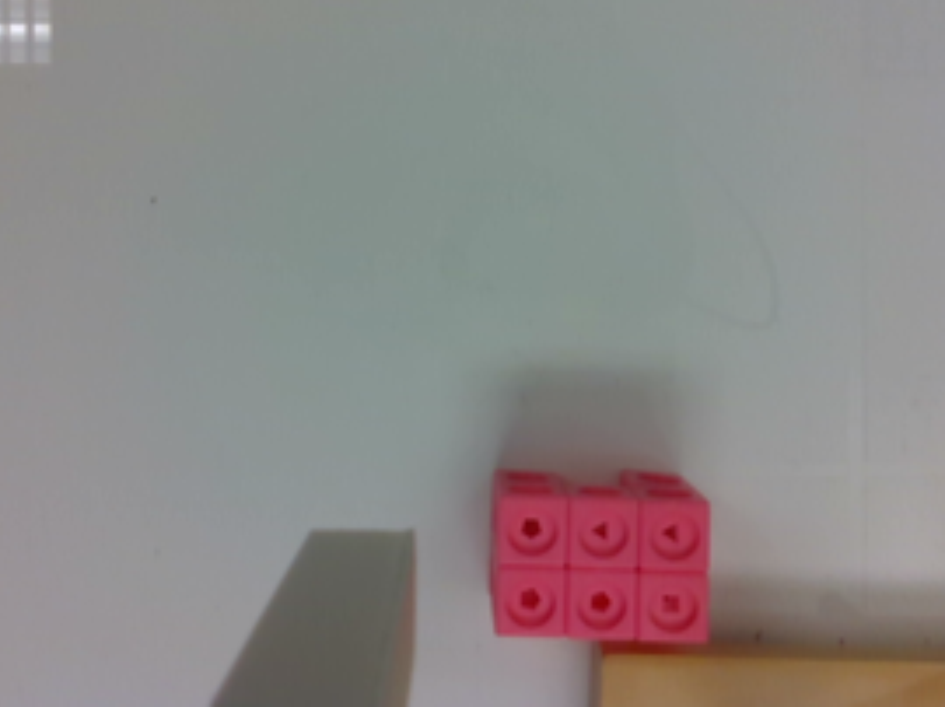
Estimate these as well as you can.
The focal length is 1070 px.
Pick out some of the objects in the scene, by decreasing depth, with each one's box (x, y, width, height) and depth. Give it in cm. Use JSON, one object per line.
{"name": "pink cube block", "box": [637, 574, 73, 70], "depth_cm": 30.1}
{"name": "pink cube block", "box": [494, 567, 73, 70], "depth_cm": 30.1}
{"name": "pink cube block", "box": [567, 570, 70, 70], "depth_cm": 30.1}
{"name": "pink cube block", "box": [623, 472, 87, 102], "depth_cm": 29.8}
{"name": "pink cube block", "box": [567, 486, 73, 84], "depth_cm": 29.8}
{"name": "pink cube block", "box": [494, 469, 76, 98], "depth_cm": 29.8}

